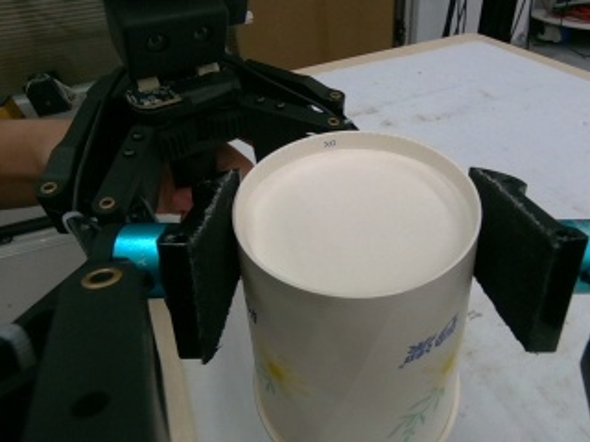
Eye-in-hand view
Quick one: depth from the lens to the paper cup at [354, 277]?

about 7.0 centimetres

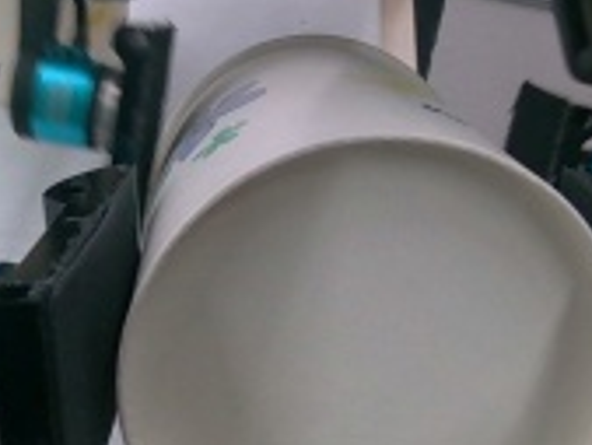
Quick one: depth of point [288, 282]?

about 7.7 centimetres

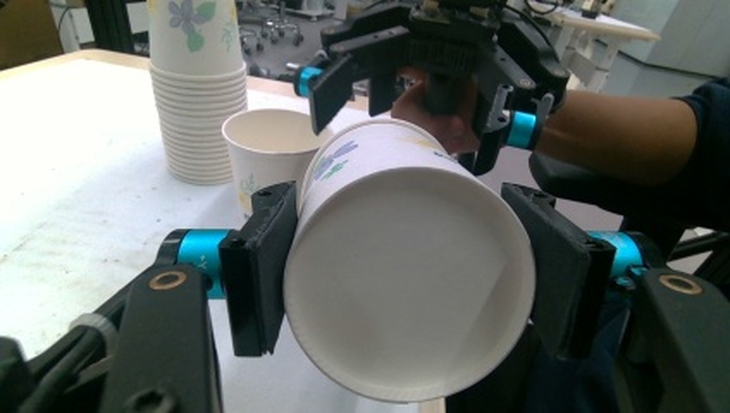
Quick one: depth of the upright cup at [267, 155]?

about 22.0 centimetres

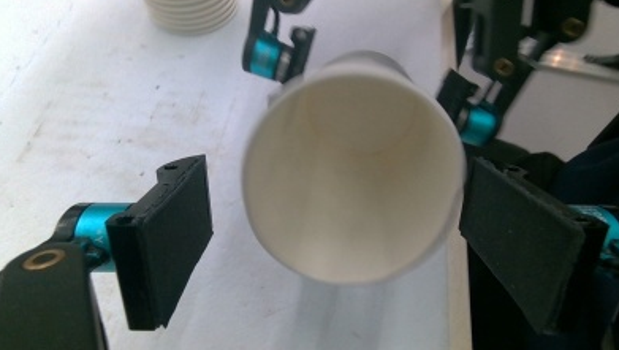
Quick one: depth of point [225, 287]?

about 17.8 centimetres

